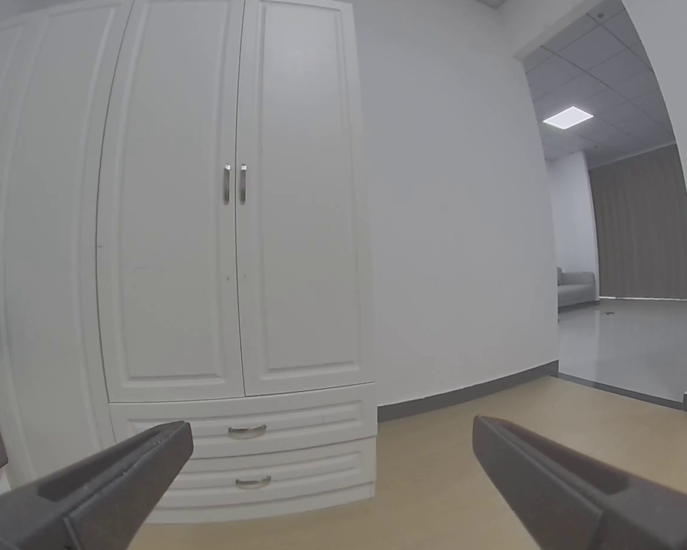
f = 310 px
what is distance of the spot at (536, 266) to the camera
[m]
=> 1.924 m
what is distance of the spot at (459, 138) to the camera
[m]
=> 1.730 m
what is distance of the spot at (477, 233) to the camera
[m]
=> 1.755 m
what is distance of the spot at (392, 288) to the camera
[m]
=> 1.577 m
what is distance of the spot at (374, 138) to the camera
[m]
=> 1.553 m
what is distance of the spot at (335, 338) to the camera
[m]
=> 0.900 m
